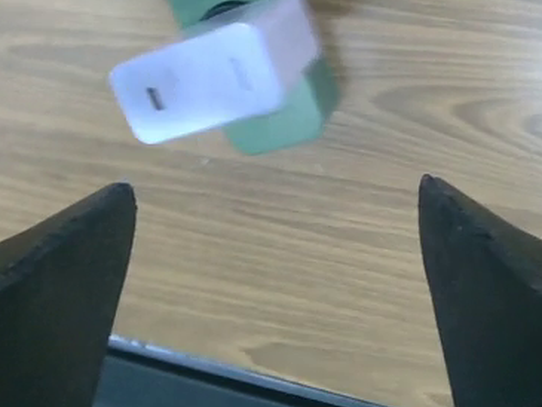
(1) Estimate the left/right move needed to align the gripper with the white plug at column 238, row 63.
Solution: It comes to 1.2 centimetres to the left.
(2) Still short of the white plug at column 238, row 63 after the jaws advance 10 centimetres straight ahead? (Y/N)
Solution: N
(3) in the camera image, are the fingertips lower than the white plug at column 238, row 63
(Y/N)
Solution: Y.
